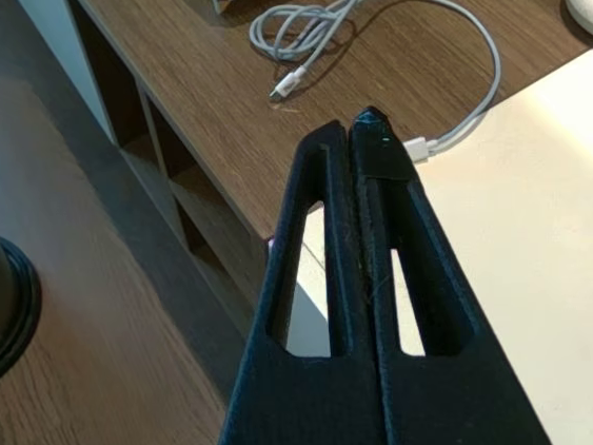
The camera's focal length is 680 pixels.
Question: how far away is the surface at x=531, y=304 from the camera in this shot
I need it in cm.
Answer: 42.1 centimetres.

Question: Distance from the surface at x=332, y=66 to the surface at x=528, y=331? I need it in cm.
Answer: 24.2 centimetres.

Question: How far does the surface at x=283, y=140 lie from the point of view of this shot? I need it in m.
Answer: 0.484 metres.

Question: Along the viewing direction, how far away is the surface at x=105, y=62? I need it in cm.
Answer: 72.0 centimetres.

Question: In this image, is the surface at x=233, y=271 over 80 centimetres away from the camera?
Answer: Nope.

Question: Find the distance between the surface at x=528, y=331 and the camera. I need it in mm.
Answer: 412 millimetres.

